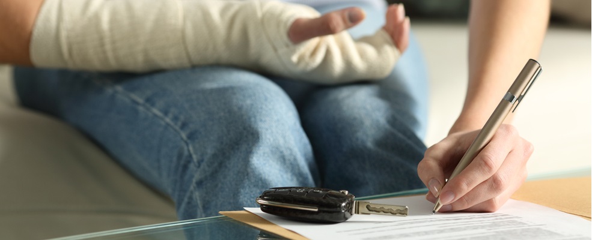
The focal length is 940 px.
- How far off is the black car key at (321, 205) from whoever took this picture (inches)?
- 25.6 inches.
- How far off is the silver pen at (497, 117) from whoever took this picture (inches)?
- 27.5 inches.
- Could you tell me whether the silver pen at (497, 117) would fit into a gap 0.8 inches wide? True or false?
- True.
